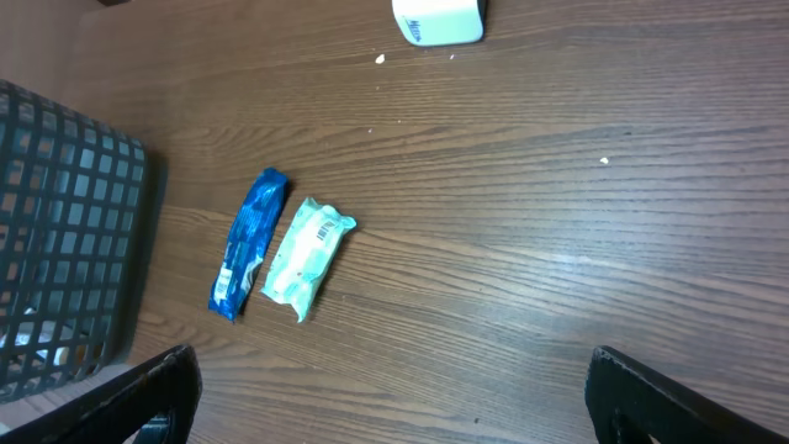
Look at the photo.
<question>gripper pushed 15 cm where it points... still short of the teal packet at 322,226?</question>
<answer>Yes.</answer>
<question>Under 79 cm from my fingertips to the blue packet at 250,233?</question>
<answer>Yes.</answer>
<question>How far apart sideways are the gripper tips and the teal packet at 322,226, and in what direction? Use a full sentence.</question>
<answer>Laterally, the teal packet at 322,226 lies away from the gripper tips by 7.8 cm left.</answer>
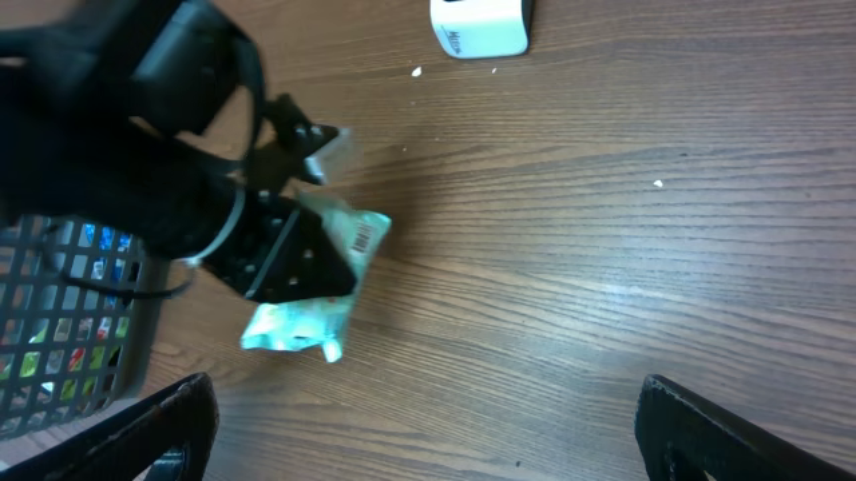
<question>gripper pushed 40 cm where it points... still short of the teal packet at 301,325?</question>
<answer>No.</answer>
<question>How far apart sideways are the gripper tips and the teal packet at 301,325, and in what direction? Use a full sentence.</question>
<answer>Laterally, the teal packet at 301,325 lies away from the gripper tips by 10.3 cm left.</answer>
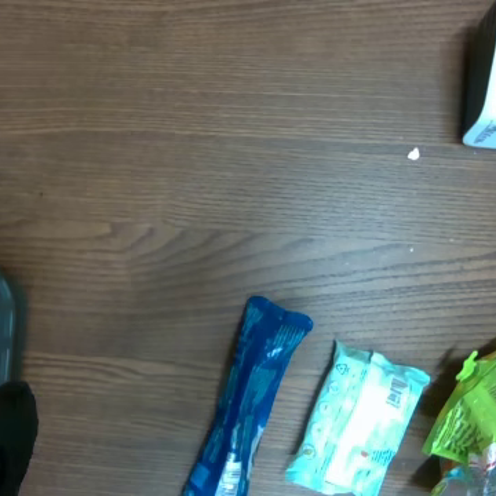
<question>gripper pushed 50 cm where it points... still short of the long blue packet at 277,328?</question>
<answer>No.</answer>
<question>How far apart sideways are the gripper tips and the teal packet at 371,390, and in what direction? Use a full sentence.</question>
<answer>Laterally, the teal packet at 371,390 lies away from the gripper tips by 8.9 cm right.</answer>
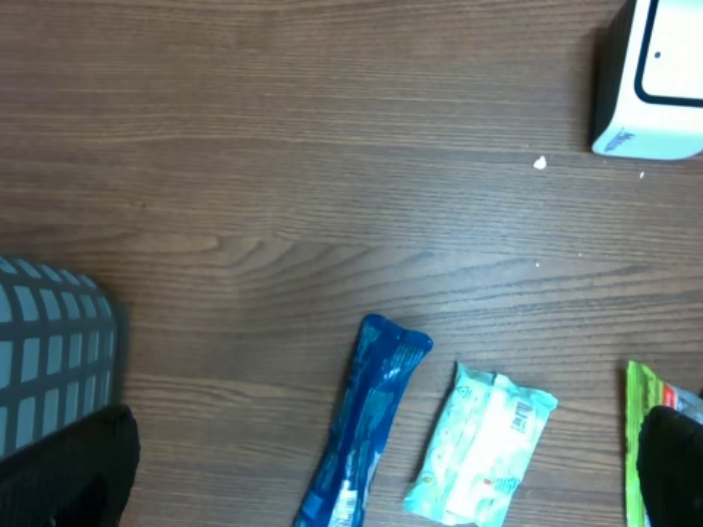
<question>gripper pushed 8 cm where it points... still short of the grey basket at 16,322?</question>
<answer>Yes.</answer>
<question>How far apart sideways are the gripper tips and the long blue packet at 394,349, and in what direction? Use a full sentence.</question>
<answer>Laterally, the long blue packet at 394,349 lies away from the gripper tips by 1.0 cm right.</answer>
